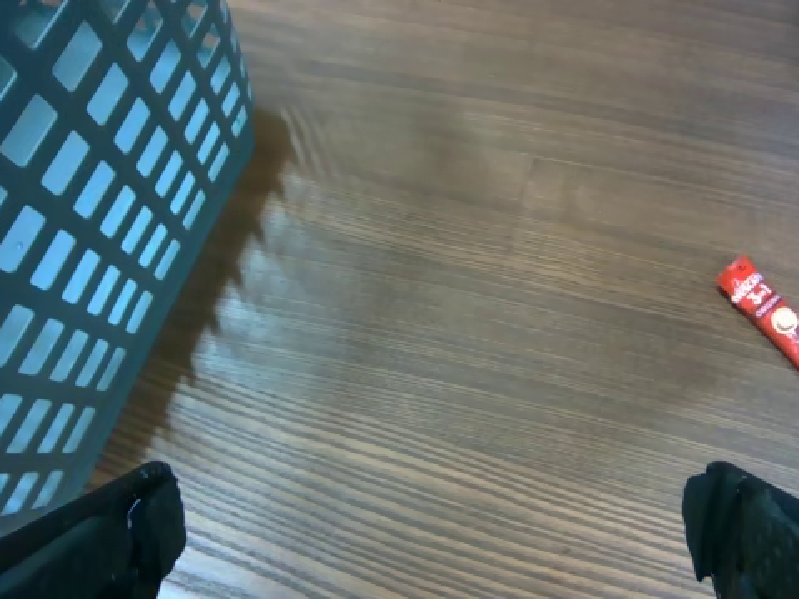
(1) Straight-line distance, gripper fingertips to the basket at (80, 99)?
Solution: 23 cm
